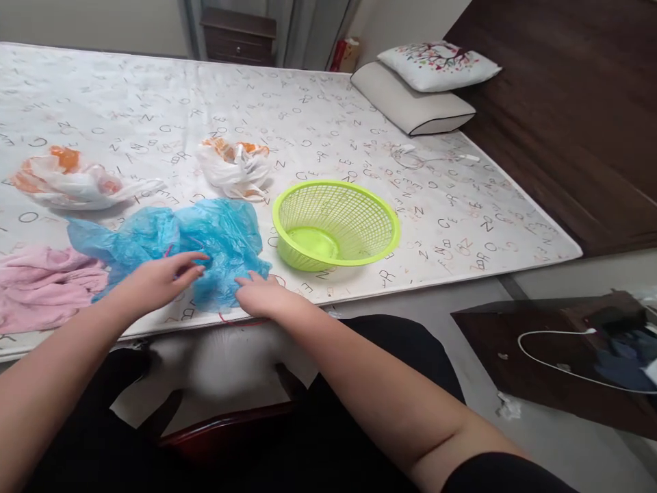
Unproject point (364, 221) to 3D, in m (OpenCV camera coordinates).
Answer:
(0.081, -0.078, 0.542)

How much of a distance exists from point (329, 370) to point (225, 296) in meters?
0.29

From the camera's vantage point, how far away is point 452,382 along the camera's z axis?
1.251 ft

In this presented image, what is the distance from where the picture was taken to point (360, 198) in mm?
505

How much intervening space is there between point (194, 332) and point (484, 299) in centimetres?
150.9

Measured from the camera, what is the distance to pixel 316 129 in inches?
35.46

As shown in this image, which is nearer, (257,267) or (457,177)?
(257,267)

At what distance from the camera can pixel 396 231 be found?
459 mm

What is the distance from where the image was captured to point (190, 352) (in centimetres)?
67.7

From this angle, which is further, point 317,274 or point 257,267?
point 317,274

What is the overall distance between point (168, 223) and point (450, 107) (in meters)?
1.31

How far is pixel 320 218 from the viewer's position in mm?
588

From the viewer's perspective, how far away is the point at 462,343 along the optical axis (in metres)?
1.12

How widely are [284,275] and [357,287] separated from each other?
0.20 metres

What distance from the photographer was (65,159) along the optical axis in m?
0.35

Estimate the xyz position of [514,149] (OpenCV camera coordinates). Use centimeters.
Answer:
(76.9, -55.3, 112.9)

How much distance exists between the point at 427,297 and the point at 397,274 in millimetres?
639

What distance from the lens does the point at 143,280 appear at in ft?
0.73

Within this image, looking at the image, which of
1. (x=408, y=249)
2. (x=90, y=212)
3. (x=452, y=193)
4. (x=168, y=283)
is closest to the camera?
(x=168, y=283)

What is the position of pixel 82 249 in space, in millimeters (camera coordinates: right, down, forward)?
(-468, 6, 311)

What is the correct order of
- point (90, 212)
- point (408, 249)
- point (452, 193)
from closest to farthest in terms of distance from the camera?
point (90, 212)
point (408, 249)
point (452, 193)

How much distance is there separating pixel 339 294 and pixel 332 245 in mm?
186

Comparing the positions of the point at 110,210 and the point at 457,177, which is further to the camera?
the point at 457,177
